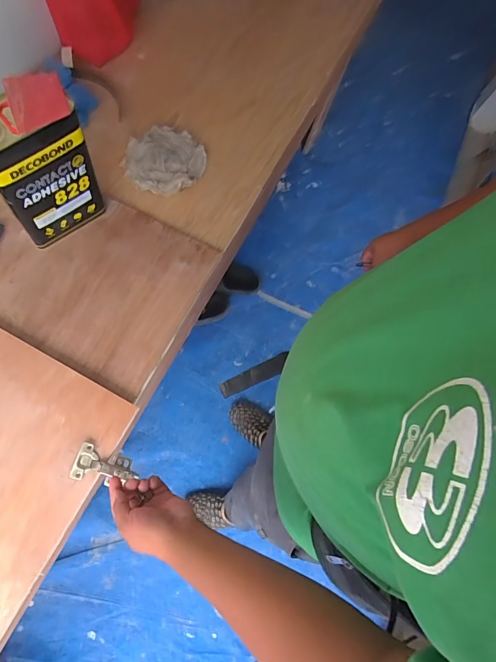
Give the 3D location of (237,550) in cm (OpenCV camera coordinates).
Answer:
(-1.8, 24.9, 40.8)

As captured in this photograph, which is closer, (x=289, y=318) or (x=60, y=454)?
(x=60, y=454)

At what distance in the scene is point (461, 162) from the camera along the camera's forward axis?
1.75m

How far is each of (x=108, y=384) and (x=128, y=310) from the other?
152 mm

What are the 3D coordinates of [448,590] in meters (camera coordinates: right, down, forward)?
(0.090, 0.122, 0.183)

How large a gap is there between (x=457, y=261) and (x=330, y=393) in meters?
0.12

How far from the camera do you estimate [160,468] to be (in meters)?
1.19

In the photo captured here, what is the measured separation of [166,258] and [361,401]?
0.58 metres

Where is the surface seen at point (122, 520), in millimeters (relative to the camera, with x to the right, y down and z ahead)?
(-157, 234, 422)

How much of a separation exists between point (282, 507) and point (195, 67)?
1.01 m

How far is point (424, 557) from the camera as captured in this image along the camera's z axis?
198mm

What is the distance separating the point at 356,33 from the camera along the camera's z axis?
1094 mm

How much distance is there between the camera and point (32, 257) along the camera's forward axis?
0.71m

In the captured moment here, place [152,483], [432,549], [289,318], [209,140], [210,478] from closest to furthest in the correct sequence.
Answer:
[432,549] < [152,483] < [209,140] < [210,478] < [289,318]

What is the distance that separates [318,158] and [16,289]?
1383 mm

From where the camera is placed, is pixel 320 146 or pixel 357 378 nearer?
pixel 357 378

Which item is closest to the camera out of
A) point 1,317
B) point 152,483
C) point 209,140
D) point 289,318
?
point 152,483

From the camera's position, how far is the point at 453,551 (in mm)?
182

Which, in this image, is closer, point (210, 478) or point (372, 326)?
point (372, 326)

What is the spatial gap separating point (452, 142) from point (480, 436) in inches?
75.79

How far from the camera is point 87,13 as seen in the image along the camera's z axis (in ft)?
2.62

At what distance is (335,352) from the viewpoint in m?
0.32

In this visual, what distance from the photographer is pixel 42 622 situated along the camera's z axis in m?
0.97
